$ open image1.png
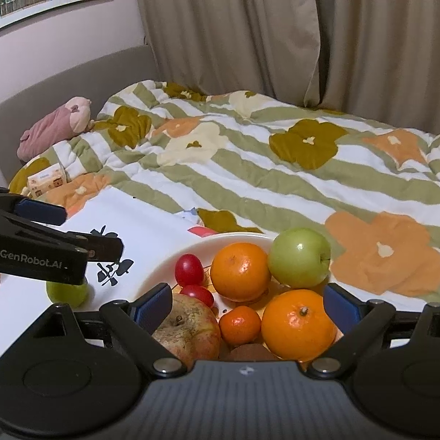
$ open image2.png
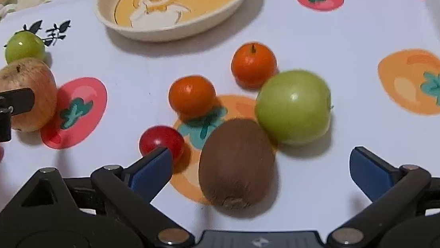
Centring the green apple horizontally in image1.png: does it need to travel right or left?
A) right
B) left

B

